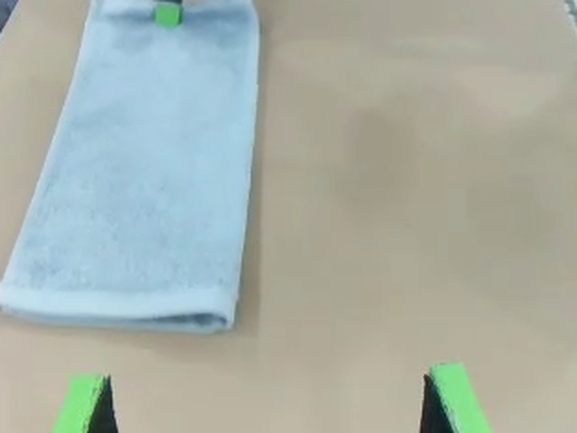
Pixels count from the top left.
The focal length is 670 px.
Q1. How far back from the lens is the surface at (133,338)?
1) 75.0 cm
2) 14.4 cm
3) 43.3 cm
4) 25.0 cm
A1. 3

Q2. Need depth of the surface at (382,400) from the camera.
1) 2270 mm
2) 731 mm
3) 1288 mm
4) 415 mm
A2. 4

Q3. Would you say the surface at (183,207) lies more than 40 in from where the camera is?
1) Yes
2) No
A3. 2

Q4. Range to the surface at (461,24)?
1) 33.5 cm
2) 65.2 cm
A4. 2

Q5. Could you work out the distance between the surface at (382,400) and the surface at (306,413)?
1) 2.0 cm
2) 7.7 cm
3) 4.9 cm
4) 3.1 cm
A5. 3

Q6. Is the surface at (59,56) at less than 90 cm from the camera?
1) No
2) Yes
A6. 2

